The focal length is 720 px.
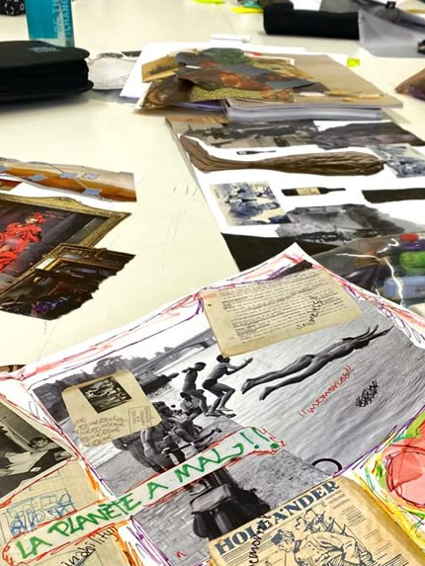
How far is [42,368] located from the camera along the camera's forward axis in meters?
0.51

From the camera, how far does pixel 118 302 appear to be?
620mm

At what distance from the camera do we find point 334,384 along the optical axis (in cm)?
49

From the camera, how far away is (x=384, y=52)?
145cm

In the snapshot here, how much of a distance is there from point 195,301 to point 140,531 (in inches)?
9.3

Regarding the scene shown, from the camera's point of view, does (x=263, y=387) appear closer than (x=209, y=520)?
No

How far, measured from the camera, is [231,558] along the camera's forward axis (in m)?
0.36

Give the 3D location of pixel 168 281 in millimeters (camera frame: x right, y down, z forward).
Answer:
(-39, -1, 651)

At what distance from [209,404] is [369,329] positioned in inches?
5.6

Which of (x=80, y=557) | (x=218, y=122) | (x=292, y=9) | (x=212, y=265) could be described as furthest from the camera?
(x=292, y=9)

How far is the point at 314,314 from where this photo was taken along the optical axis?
1.83ft

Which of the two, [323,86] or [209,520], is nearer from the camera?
[209,520]

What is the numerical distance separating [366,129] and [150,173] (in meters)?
0.34

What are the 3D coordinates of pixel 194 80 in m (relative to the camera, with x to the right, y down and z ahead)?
(-0.03, -0.30, 1.11)

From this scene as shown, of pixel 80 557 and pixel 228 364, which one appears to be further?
pixel 228 364

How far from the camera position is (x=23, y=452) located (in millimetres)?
432

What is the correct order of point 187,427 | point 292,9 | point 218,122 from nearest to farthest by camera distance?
point 187,427 → point 218,122 → point 292,9

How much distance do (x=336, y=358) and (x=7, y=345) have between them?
0.25 m

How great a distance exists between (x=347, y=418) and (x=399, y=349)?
83mm

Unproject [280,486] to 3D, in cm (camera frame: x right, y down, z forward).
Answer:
(4, 12, 41)

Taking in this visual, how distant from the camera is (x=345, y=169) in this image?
887 millimetres

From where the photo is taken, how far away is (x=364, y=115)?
107 centimetres

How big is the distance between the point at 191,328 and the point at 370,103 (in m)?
0.66
